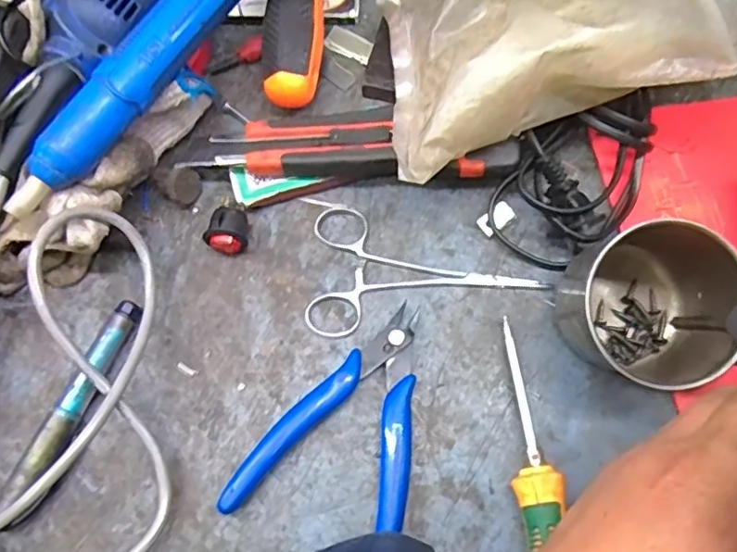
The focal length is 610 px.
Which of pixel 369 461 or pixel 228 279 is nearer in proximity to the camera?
pixel 369 461

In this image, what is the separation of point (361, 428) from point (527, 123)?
0.17 meters

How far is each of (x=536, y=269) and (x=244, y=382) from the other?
0.16m

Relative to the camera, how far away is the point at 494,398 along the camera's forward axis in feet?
0.96

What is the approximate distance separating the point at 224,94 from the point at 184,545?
241 millimetres

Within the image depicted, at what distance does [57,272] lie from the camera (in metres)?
0.31

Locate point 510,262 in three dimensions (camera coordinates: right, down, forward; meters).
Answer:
(0.075, -0.007, 0.317)

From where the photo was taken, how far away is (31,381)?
30.3cm

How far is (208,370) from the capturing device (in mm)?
302

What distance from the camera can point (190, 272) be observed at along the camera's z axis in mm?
321

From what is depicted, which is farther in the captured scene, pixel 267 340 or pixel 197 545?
pixel 267 340

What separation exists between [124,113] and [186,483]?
0.17 m

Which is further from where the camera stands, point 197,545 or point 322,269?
point 322,269

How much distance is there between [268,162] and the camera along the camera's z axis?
1.037ft

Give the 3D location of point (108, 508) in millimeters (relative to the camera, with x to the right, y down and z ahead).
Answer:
(-118, 106, 282)

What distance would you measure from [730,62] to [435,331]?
0.19 meters

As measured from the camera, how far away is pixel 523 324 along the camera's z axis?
1.000 feet

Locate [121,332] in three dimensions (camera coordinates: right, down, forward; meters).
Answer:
(-0.120, 0.027, 0.303)

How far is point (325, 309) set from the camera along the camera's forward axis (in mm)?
312

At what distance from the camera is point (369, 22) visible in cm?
37.8
